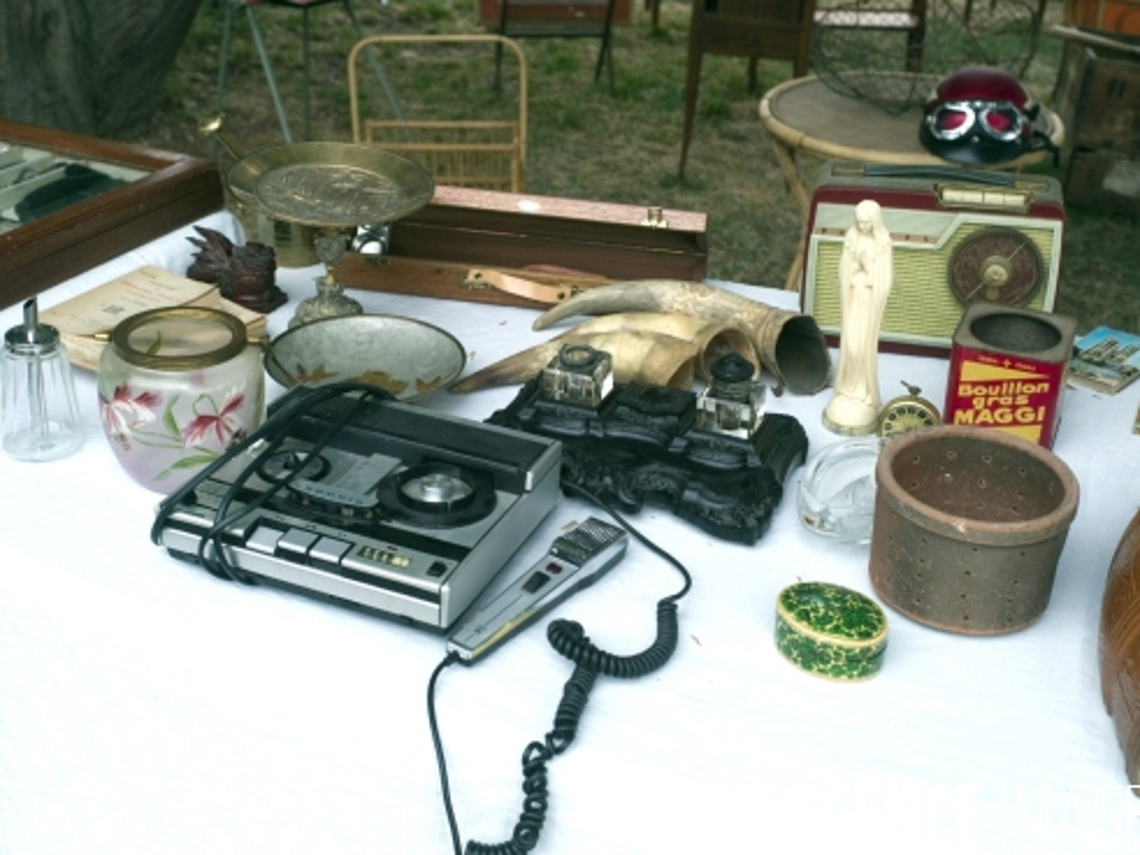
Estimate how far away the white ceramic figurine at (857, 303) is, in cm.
155.7
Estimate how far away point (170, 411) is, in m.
1.418
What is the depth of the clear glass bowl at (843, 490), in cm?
144.7
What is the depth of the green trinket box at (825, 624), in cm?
120.3
